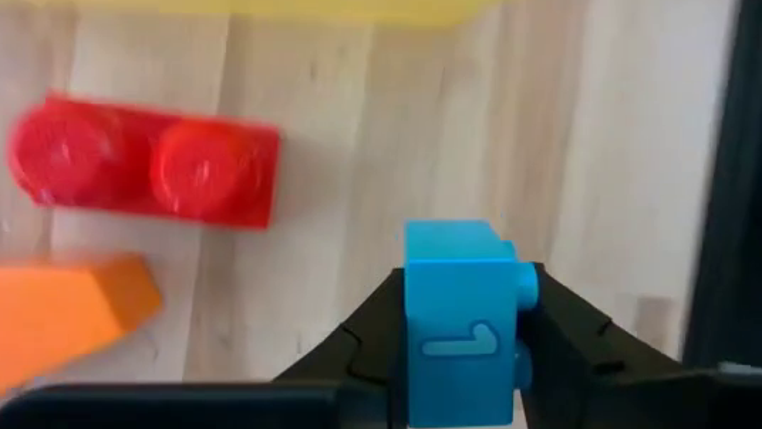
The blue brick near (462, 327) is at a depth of 8.0 cm.
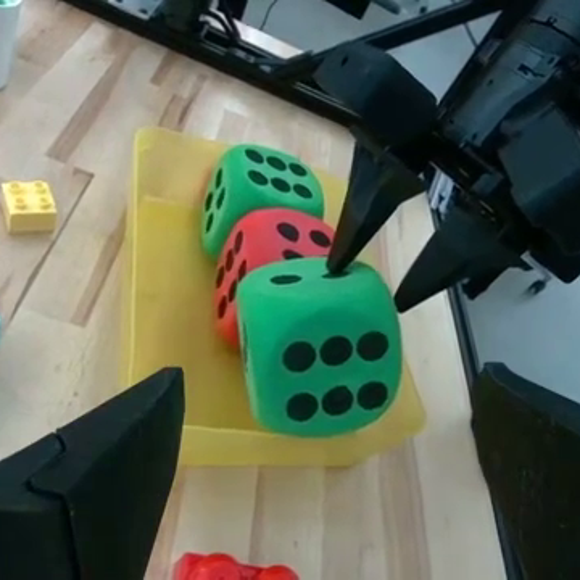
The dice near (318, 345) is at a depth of 26.8 cm.
